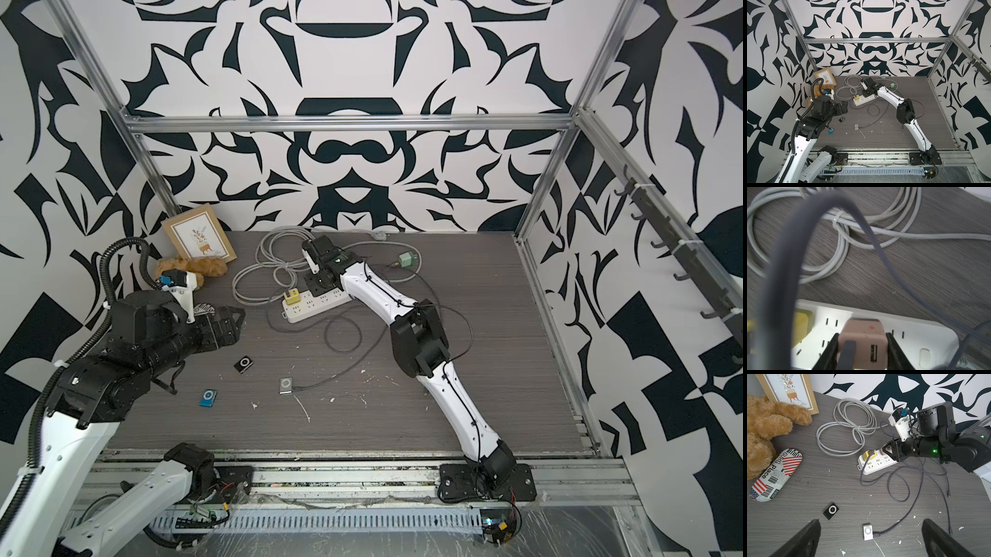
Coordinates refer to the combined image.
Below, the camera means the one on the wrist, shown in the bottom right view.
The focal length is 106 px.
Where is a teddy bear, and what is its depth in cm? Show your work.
Location: (750, 440)
Opposite edges: (747, 479), (776, 401)
Apparent size = sqrt((776 - 747)^2 + (479 - 401)^2) = 83 px
Actual size ≈ 23.3 cm
Distance from the camera = focal length * actual size / apparent size = 106 * 23.3 / 83 = 29.8 cm
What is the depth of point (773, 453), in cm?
32.7
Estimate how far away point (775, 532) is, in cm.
28.3
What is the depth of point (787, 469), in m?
0.325
